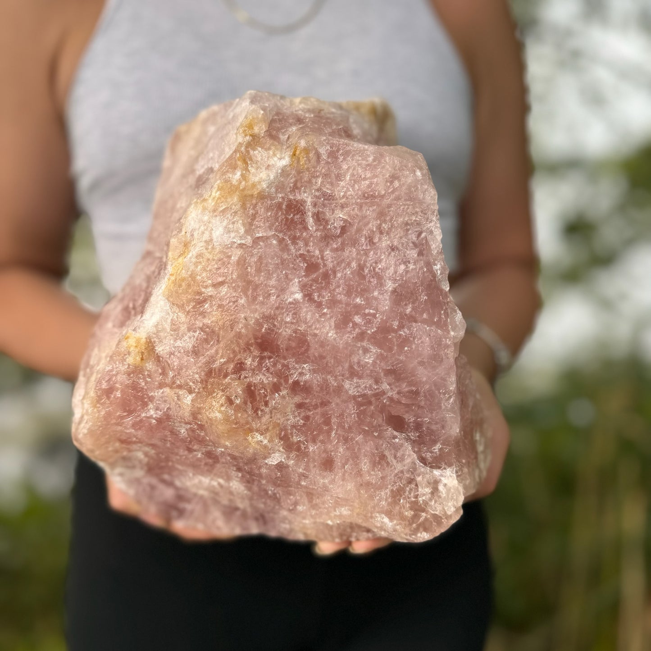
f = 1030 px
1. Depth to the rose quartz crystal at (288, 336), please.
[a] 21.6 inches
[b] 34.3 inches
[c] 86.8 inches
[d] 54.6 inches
a
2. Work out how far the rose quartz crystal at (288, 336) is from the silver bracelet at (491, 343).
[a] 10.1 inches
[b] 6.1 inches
a
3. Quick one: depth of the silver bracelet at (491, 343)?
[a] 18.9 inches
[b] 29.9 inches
b
